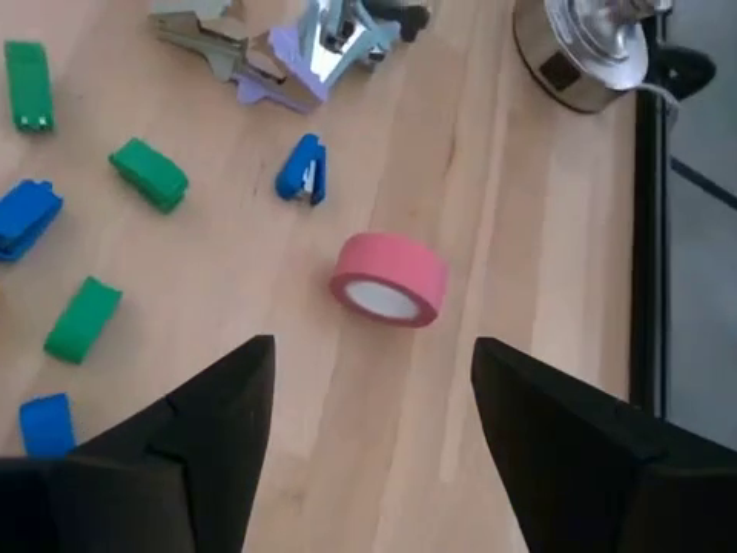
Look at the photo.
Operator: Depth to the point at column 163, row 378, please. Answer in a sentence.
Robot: Along the camera's viewing axis, the point at column 163, row 378 is 0.237 m out.
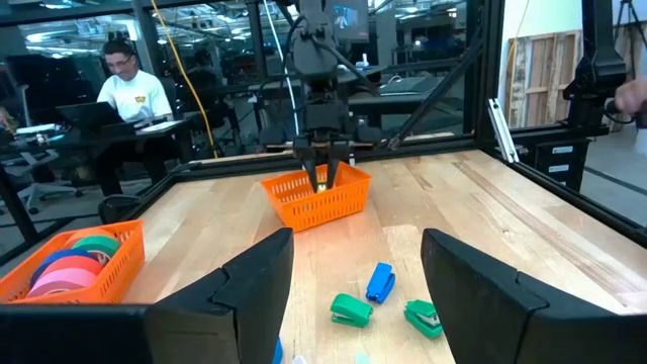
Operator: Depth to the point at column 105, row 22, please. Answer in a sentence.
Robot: Along the camera's viewing axis, the point at column 105, row 22 is 3.074 m out.
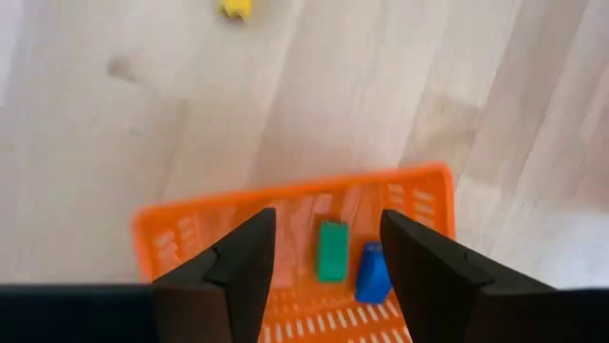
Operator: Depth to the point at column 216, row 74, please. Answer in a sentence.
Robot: Along the camera's viewing axis, the point at column 216, row 74 is 0.181 m out.
